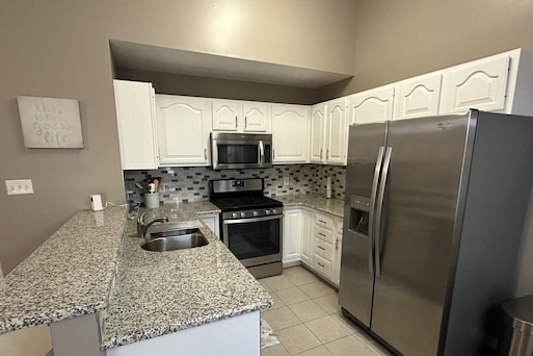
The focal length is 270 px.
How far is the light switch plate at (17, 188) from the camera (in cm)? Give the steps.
Edges: (6, 187), (33, 186)
True size ≈ 20.9 cm
Size in the image = √((33 - 6)² + (187 - 186)²) = 27 px
Depth = focal length × true size / size in the image = 270 × 20.9 / 27 = 209.0 cm
